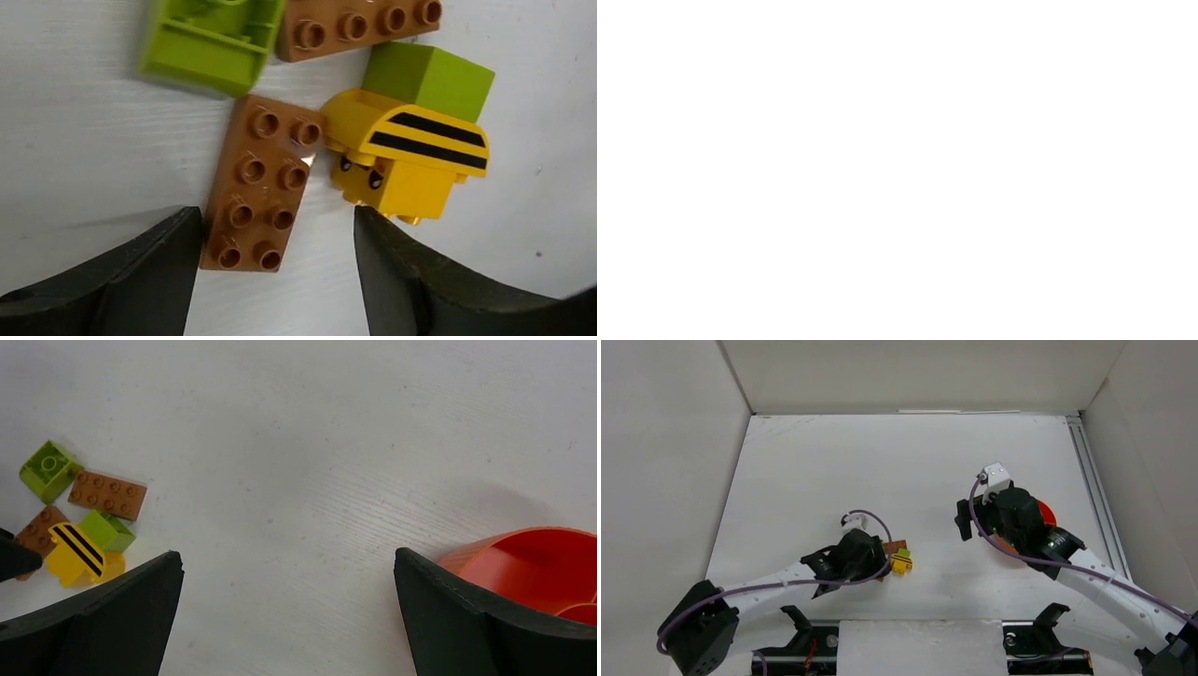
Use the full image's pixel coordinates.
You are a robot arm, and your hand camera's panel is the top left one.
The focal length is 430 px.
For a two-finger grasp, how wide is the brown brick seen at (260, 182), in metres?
0.032m, roughly.

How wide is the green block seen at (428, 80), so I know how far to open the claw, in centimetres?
I'd estimate 1.9cm.

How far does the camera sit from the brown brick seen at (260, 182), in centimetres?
It's 14.7cm away.

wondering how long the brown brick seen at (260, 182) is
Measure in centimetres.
I'd say 6.0cm.

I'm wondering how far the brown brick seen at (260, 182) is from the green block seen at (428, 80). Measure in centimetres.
They're about 6.5cm apart.

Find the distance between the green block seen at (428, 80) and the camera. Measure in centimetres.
I'd estimate 13.9cm.

